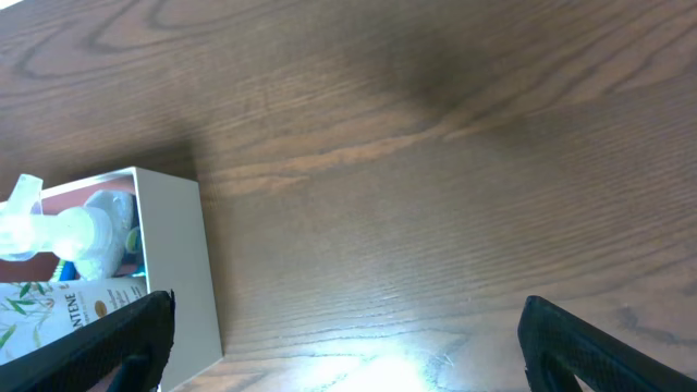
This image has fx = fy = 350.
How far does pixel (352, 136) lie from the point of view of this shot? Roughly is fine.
36 centimeters.
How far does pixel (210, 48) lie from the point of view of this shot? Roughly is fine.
40 centimeters.
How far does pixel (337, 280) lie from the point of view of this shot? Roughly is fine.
34 centimeters.
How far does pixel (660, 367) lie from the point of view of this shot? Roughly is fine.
6 centimeters.
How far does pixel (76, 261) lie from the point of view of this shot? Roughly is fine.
27 centimeters.
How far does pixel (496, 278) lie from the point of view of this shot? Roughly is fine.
31 centimeters.
